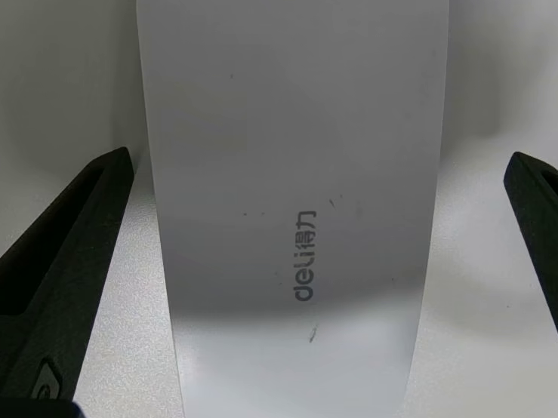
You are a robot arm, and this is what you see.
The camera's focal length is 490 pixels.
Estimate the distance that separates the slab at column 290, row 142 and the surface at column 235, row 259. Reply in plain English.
A string stretched from the slab at column 290, row 142 to the surface at column 235, row 259 would measure 1.1 inches.

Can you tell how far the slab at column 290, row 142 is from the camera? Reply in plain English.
In camera coordinates, the slab at column 290, row 142 has a depth of 3.8 inches.

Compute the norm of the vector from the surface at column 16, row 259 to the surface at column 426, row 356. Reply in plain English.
The actual distance between the surface at column 16, row 259 and the surface at column 426, row 356 is close to 5.5 inches.

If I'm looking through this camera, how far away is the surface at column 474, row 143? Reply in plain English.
From the lens, the surface at column 474, row 143 is about 5.4 inches away.

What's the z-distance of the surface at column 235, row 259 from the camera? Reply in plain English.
The distance from the camera to the surface at column 235, row 259 comes out to 4.1 inches.

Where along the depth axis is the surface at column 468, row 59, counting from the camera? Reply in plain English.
From the lens, the surface at column 468, row 59 is about 5.0 inches away.

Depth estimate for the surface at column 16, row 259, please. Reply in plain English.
In this image, the depth of the surface at column 16, row 259 is roughly 3.2 inches.

